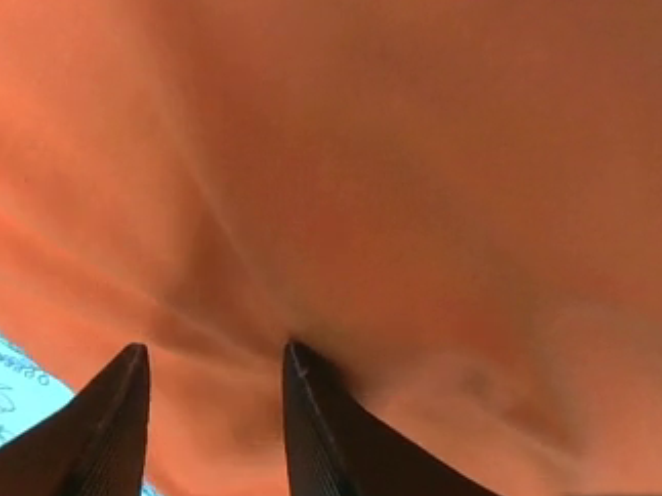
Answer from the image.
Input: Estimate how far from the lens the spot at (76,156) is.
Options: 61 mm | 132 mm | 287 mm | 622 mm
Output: 132 mm
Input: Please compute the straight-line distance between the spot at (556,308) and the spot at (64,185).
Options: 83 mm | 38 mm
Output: 83 mm
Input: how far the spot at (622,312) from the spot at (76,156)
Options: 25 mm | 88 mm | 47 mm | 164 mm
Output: 88 mm
